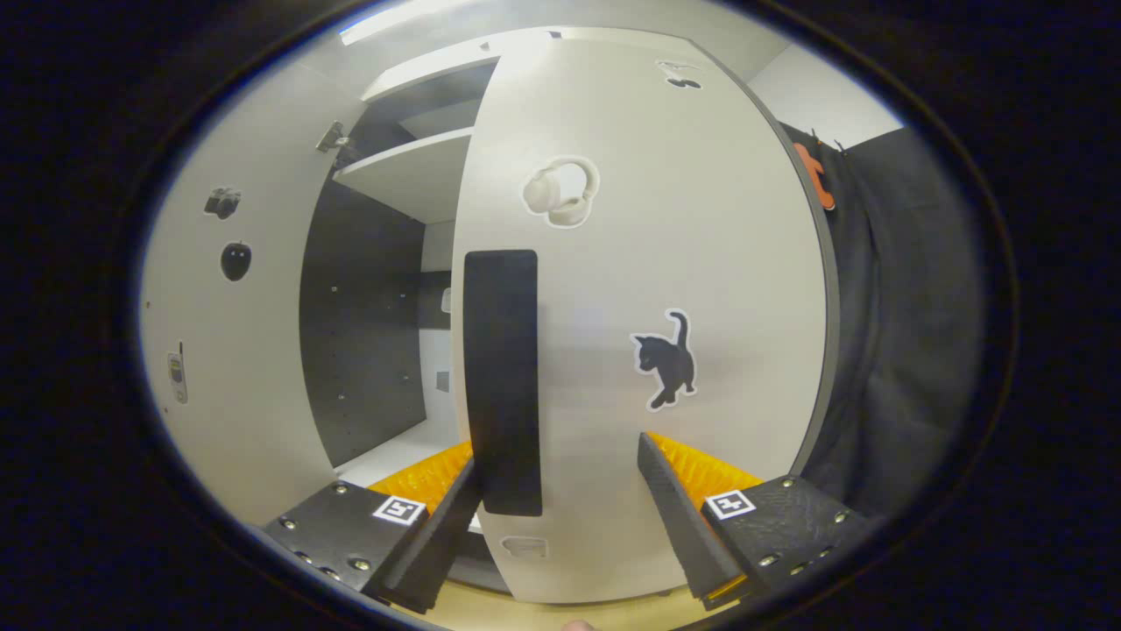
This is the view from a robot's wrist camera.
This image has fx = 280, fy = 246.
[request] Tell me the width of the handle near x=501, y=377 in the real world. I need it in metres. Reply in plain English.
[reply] To fit around the handle near x=501, y=377, the fingers should spread 0.032m.
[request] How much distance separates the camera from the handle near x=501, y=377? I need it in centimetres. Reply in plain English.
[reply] From the viewpoint of this photo, the handle near x=501, y=377 is 11.7cm away.
